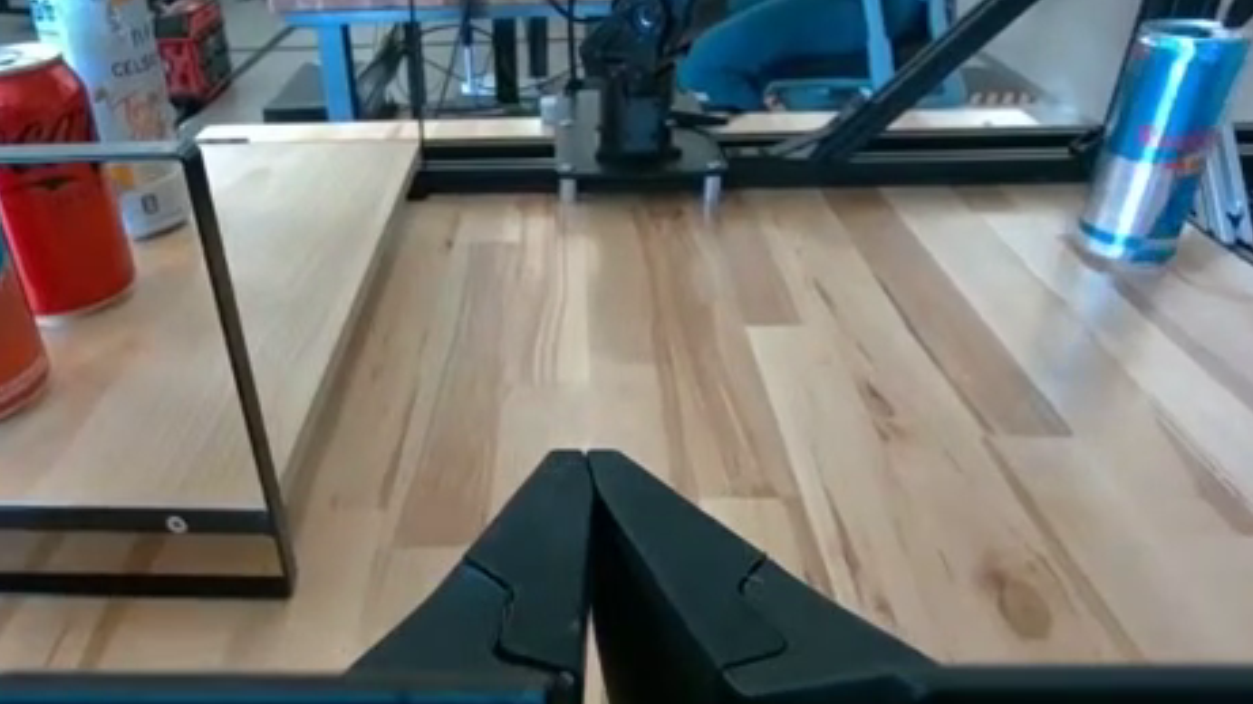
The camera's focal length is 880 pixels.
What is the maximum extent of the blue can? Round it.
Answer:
approximately 0.14 metres
